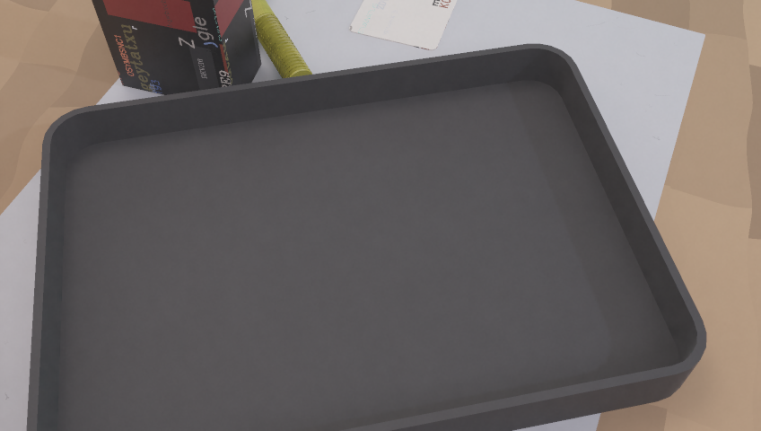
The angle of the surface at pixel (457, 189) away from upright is 90°.
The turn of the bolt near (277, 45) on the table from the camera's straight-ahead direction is 27°.
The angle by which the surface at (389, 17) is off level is 0°.
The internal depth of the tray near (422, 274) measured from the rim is 0.023 m.
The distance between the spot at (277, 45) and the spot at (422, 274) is 0.158 m.
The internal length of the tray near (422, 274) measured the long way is 0.264 m.
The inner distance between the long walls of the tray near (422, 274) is 0.187 m.
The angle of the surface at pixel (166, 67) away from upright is 0°.
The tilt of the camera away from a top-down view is 36°.
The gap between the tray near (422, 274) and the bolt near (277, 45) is 0.010 m.
